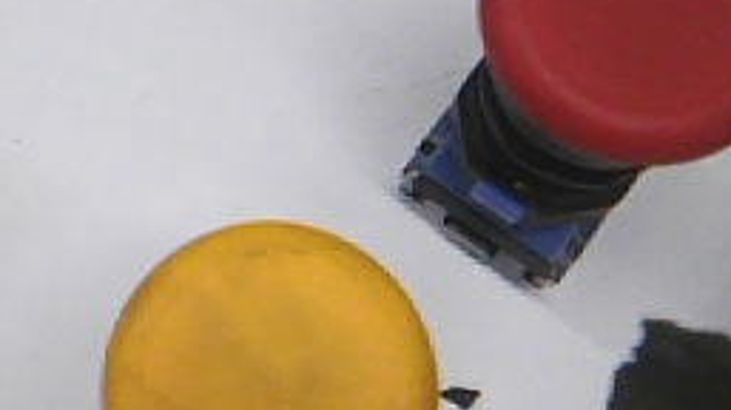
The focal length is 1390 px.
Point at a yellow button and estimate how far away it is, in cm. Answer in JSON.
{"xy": [268, 402], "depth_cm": 15.6}
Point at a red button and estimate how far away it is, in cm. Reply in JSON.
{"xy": [635, 4], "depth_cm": 17.1}
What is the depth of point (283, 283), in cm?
16.0
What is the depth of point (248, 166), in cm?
24.2
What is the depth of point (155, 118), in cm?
24.5
